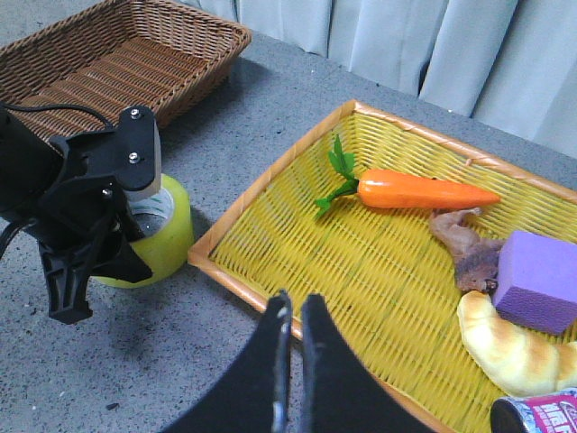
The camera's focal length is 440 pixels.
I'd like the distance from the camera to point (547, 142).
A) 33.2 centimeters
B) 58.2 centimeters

B

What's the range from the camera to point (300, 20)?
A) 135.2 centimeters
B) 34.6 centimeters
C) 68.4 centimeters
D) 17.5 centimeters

C

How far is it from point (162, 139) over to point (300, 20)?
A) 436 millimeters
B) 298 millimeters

B

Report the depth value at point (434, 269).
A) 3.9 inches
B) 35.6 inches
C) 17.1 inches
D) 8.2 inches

C

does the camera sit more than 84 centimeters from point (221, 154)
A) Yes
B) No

B

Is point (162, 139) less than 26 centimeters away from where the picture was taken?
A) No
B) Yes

A

